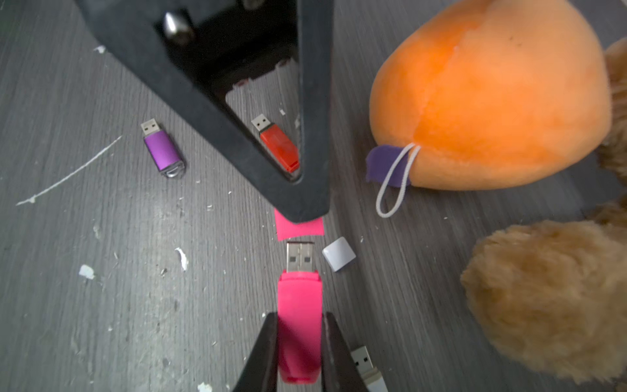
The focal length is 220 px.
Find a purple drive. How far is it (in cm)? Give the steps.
Position in the image: (164, 151)
Endpoints: (148, 120), (176, 176)
Apparent size = sqrt((176 - 148)^2 + (176 - 120)^2) = 63 px
True size ≈ 5.1 cm
Distance = focal length * true size / apparent size = 220 * 5.1 / 63 = 17.8 cm
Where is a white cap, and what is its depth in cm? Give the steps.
Position in the image: (338, 258)
Endpoints: (327, 261), (350, 246)
Apparent size = sqrt((350 - 327)^2 + (261 - 246)^2) = 27 px
True size ≈ 1.9 cm
Distance = focal length * true size / apparent size = 220 * 1.9 / 27 = 15.5 cm
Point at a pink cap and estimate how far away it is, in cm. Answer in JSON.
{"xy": [297, 229], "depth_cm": 8.3}
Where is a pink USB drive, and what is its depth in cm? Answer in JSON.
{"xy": [299, 306], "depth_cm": 8.6}
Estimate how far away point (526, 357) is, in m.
0.096
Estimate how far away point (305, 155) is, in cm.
7.2
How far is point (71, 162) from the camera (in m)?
0.169
